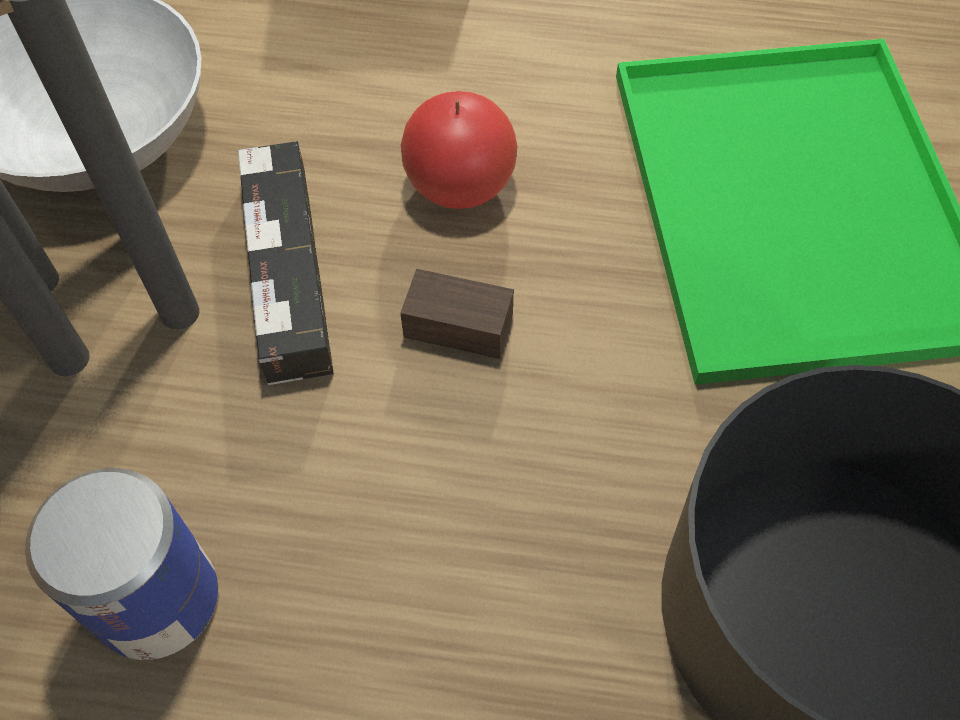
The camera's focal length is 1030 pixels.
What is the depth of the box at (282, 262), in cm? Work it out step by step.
Real size ~ 4.5 cm
Endpoints: (249, 267), (316, 258)
Size in pixels = sqrt((316 - 249)**2 + (267 - 258)**2) = 68 px
Distance from the camera = focal length * real size / size in pixels = 1030 * 4.5 / 68 = 68.2 cm
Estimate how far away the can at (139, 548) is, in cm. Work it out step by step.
Real size ~ 7.1 cm
Endpoints: (72, 616), (176, 512)
Size in pixels = sqrt((176 - 72)**2 + (616 - 512)**2) = 147 px
Distance from the camera = focal length * real size / size in pixels = 1030 * 7.1 / 147 = 49.7 cm
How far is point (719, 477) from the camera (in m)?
0.62
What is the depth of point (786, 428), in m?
0.61
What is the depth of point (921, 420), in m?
0.58
